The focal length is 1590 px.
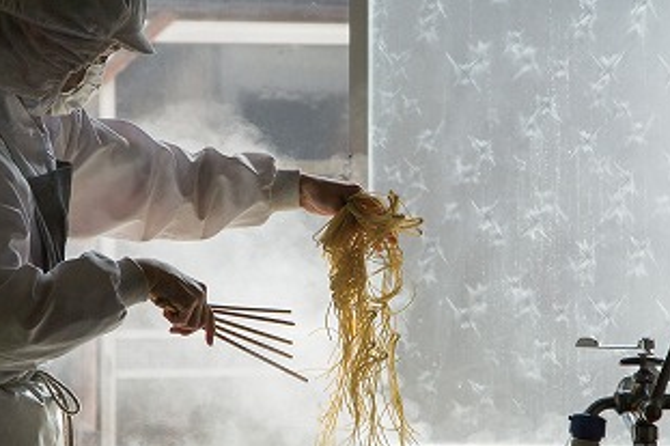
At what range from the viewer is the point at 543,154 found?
404 cm

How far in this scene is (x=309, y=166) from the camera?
13.5ft

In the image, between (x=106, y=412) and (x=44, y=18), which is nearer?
(x=44, y=18)

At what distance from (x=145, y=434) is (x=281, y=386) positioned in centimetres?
37

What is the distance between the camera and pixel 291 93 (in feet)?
13.4

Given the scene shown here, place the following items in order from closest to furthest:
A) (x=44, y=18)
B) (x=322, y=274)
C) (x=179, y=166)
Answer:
(x=44, y=18) < (x=179, y=166) < (x=322, y=274)

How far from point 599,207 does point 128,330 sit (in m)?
1.25

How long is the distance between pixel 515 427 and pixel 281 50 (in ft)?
3.75

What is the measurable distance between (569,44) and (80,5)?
192cm

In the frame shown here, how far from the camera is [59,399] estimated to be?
8.45 feet

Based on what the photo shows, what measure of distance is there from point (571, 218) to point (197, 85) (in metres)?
1.02

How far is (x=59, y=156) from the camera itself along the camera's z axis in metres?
2.77

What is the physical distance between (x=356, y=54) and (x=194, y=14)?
17.0 inches

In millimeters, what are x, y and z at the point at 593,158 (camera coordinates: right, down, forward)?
(655, -164, 4029)

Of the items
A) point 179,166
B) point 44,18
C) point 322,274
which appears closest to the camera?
point 44,18

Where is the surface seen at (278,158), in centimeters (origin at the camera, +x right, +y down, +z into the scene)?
(-14, -17, 410)

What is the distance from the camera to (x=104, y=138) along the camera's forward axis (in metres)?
2.81

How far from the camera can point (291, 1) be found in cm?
409

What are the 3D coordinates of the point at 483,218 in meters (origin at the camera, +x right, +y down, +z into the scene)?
(0.38, -0.01, 4.05)

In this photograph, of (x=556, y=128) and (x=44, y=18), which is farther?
(x=556, y=128)

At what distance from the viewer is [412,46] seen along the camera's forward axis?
13.3 ft

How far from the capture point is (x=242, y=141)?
4102 millimetres
